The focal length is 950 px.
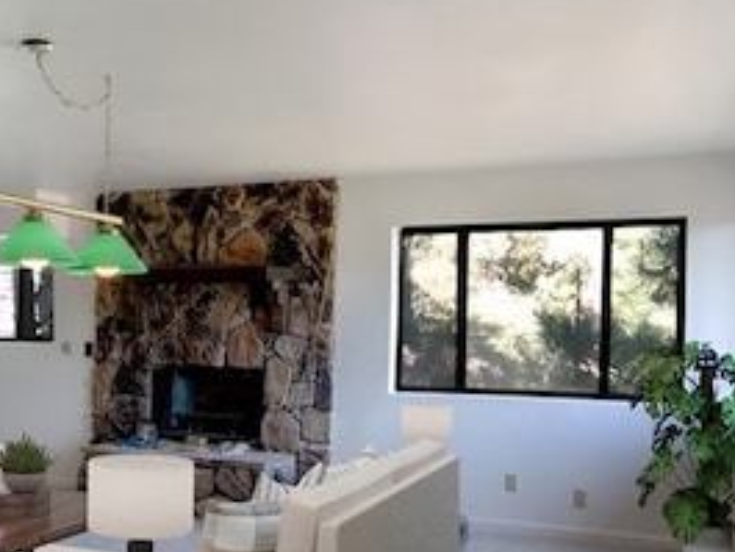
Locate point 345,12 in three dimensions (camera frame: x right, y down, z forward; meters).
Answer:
(-0.10, -0.96, 3.55)

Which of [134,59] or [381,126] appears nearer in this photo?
[134,59]

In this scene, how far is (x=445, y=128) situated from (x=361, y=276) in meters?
1.91

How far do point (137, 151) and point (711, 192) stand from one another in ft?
12.1

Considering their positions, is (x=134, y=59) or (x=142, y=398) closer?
(x=134, y=59)

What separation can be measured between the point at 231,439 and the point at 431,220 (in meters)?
2.29

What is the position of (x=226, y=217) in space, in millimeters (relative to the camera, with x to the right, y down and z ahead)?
(-1145, -469, 7562)

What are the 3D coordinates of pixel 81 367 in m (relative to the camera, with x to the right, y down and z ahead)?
(-2.46, 0.79, 7.88)

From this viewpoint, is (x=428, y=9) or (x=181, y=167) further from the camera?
(x=181, y=167)

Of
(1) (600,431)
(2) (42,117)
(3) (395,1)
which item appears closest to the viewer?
(3) (395,1)

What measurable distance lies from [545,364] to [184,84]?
3.60 m

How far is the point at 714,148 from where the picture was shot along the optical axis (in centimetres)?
648

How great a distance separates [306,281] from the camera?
7.30 meters

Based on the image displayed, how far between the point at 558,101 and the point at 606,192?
196cm

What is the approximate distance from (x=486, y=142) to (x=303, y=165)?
4.36ft

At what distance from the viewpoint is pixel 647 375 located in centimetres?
621

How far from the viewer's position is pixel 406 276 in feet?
24.1

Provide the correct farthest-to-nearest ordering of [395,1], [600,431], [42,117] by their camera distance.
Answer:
[600,431]
[42,117]
[395,1]

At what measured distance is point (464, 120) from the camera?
17.7ft

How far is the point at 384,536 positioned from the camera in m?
3.20

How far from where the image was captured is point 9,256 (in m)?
3.95

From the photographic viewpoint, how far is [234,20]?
11.8ft

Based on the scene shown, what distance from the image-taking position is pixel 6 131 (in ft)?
17.7
